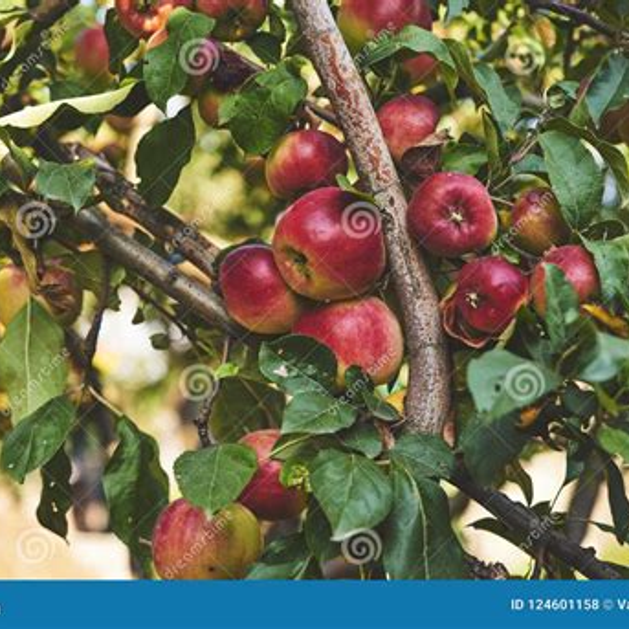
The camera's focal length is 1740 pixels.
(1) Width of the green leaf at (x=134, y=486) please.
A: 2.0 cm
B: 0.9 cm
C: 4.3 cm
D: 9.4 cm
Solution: C
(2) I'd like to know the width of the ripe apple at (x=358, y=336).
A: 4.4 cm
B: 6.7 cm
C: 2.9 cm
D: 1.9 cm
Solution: B
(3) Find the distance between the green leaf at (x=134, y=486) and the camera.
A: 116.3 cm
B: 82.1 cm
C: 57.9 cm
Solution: A
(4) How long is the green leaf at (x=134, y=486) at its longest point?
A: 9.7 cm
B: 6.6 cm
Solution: A
